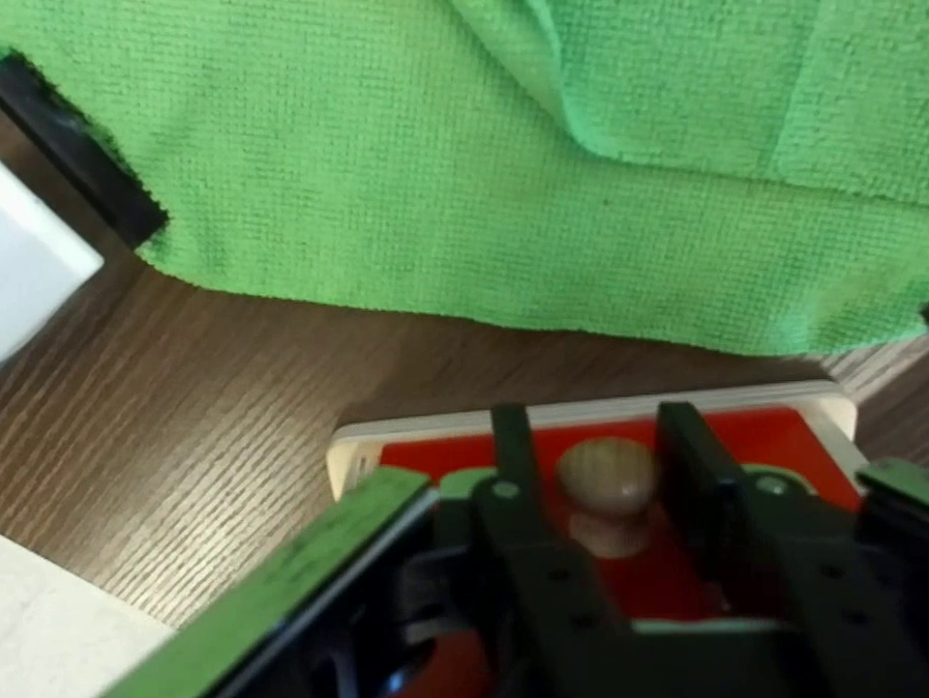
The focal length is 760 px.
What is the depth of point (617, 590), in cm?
15.0
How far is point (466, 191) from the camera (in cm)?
18.8
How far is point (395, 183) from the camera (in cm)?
18.7
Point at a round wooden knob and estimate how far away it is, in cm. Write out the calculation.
Location: (608, 464)
Opposite edges: (607, 437), (607, 557)
Span in the image = 557 - 437 = 120 px
Real span ~ 2.6 cm
Depth = focal length * real span / span in the image = 760 * 2.6 / 120 = 16.5 cm
